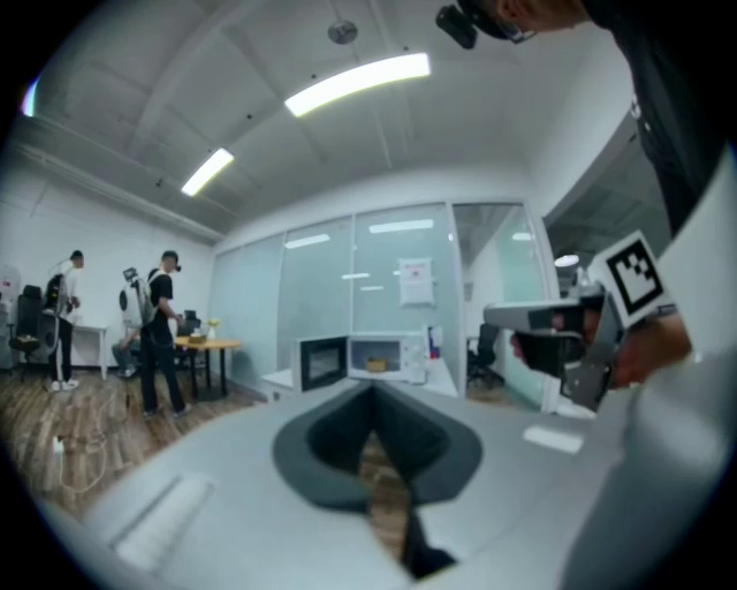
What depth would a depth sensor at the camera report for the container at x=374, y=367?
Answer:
approximately 0.89 m
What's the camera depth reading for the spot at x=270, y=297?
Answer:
approximately 2.18 m
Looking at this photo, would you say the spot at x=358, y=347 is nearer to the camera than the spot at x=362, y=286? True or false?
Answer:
true
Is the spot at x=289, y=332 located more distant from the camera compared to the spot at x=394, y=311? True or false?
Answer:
true
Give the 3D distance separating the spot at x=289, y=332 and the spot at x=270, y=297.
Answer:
approximately 0.59 m
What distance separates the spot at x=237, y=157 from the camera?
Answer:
approximately 1.94 m
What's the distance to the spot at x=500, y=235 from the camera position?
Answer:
approximately 1.72 m
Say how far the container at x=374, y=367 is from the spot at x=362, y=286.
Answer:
approximately 1.04 m
